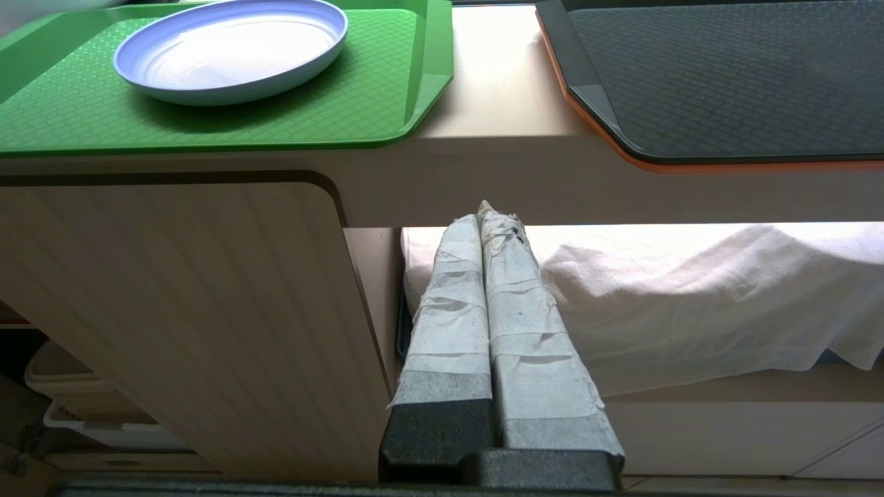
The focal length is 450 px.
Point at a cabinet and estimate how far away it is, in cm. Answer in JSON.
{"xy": [179, 310], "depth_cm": 49.1}
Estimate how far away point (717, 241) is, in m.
0.610
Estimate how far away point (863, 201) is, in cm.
35.0
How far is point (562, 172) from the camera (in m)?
0.337
